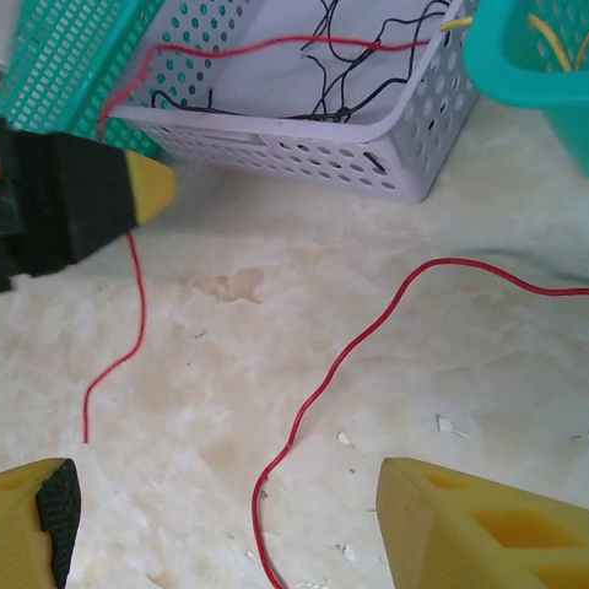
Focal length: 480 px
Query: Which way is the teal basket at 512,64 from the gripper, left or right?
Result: right
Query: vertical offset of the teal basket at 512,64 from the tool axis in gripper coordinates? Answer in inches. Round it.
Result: 3 up
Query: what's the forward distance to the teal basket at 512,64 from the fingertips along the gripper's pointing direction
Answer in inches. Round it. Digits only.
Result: 5
